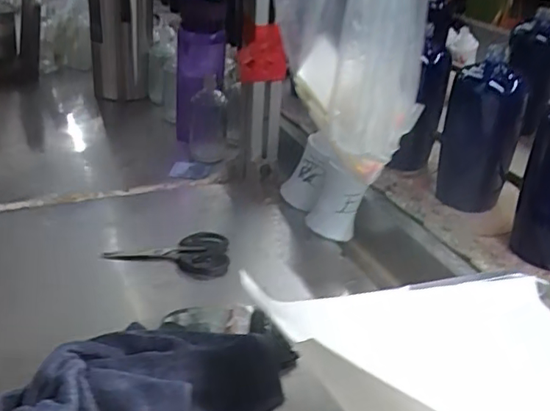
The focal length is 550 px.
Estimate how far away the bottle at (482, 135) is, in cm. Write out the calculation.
Endpoints: (496, 58), (460, 210)
Actual span ≈ 19.0 cm
Span in pixels = √((496 − 460)² + (210 − 58)²) = 156 px
Depth = focal length × actual span ÷ span in pixels = 550 × 19.0 ÷ 156 = 67.0 cm
